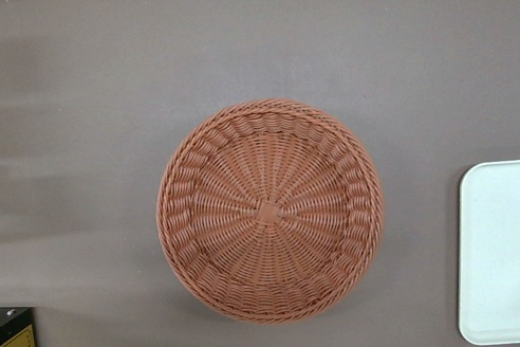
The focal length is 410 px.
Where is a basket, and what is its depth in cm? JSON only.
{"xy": [271, 199], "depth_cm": 56.6}
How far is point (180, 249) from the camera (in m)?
0.556
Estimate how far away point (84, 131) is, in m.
0.575
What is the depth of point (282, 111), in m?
0.505
